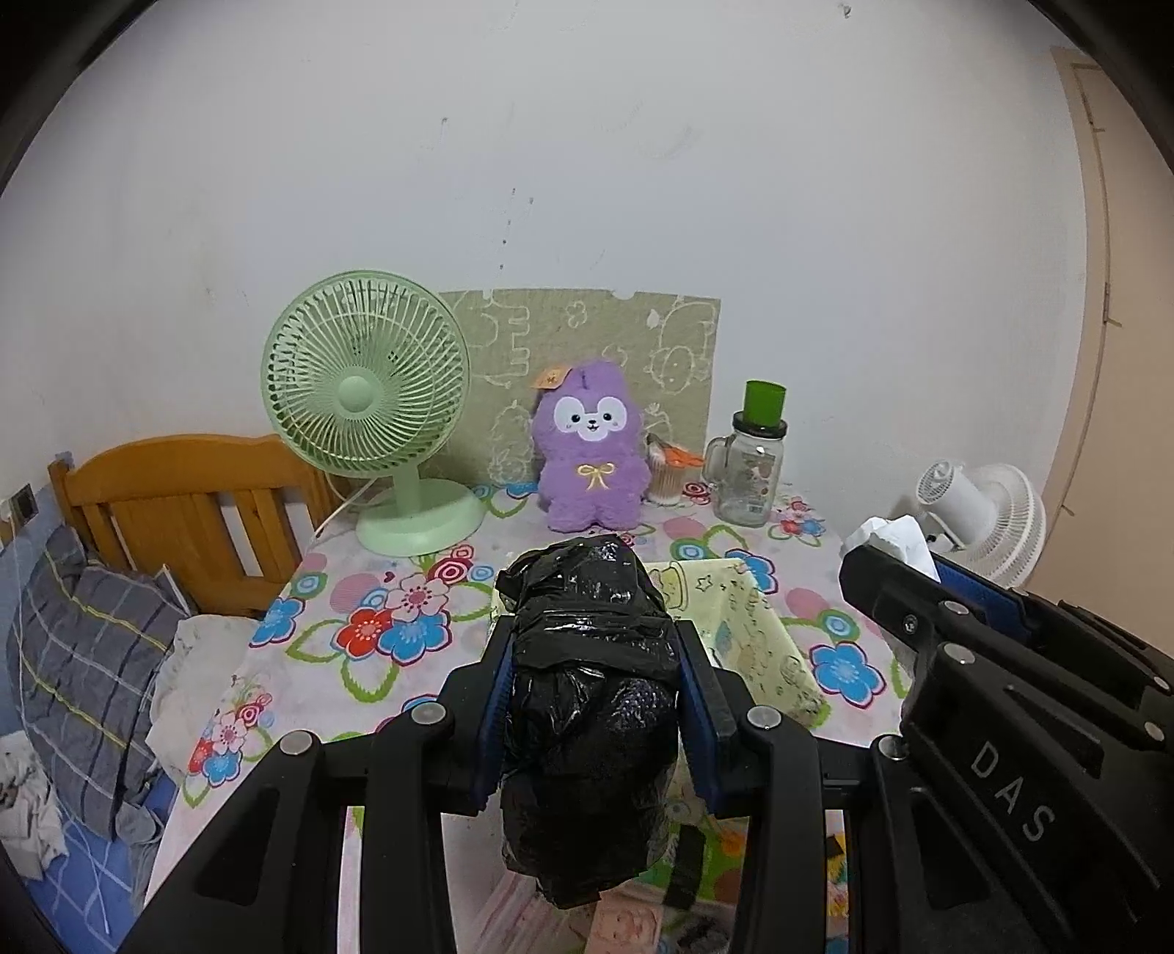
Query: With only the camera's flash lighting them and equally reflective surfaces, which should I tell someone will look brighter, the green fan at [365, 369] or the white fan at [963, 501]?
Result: the green fan
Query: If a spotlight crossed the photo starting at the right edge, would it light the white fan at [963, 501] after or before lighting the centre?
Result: before
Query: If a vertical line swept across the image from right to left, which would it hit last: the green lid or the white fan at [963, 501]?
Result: the green lid
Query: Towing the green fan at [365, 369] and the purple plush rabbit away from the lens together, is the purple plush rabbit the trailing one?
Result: no
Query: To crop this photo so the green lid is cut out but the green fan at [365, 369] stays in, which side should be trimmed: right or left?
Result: right
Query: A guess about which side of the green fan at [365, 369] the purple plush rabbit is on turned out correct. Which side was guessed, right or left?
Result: right
